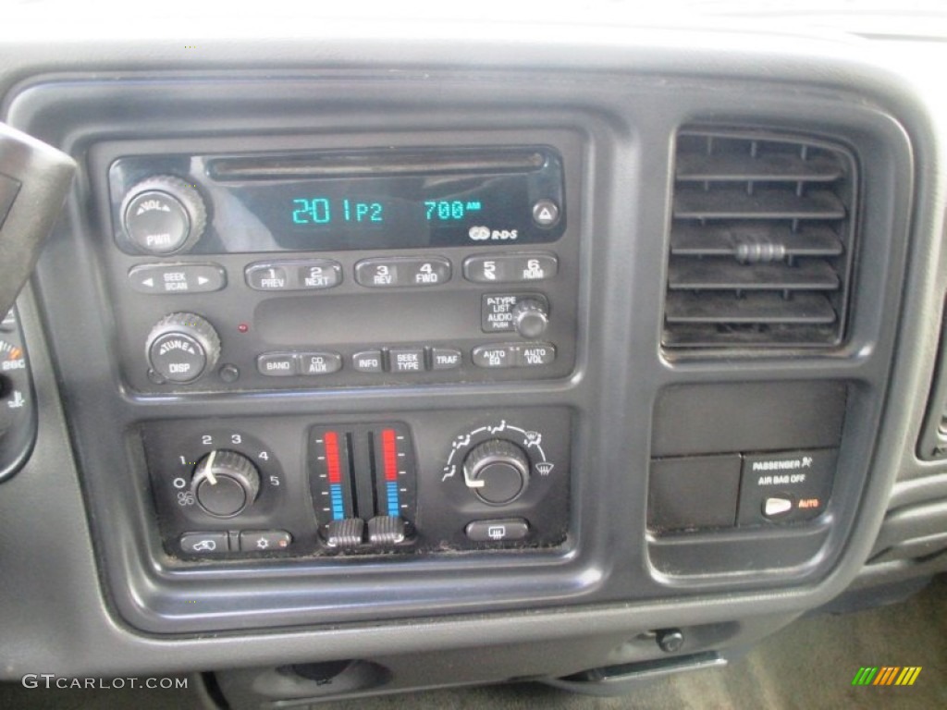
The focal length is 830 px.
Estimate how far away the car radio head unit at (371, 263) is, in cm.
31.7
